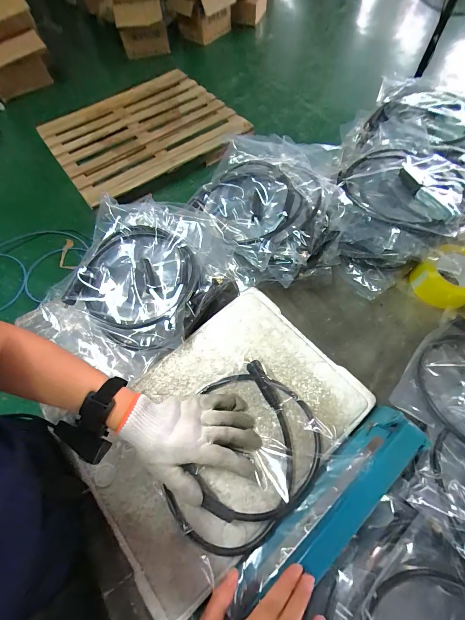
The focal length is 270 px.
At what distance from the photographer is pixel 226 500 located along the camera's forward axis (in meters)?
0.38

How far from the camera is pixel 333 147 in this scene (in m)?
0.49

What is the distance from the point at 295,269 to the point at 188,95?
8.350 ft

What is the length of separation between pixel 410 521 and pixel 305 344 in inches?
10.31

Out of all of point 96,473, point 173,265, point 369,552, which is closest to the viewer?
point 369,552

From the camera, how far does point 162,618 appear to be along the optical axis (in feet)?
1.08

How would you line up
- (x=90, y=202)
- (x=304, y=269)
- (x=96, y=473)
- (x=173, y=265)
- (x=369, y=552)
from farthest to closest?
(x=90, y=202)
(x=304, y=269)
(x=173, y=265)
(x=96, y=473)
(x=369, y=552)

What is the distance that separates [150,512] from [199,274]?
1.222 ft

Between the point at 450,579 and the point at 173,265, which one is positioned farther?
the point at 173,265

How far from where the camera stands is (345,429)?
1.351 ft

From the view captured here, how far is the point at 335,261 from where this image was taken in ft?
1.95

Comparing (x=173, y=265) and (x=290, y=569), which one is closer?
(x=290, y=569)

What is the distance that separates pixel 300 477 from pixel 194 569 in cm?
17.5

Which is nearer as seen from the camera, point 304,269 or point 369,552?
point 369,552

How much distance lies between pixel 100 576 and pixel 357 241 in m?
0.71

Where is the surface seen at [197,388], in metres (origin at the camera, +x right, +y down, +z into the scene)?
(-0.057, 0.128, 0.448)

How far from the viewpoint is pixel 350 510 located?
35.1 cm

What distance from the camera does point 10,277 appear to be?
1.65 metres

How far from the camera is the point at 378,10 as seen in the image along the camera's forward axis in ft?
5.55

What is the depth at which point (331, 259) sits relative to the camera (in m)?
0.59

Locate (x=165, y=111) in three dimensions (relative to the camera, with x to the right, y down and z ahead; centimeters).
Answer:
(-57.2, -168.8, 232.5)

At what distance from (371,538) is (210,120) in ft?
8.59

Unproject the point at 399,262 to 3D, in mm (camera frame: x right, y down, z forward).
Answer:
(334, -96, 547)
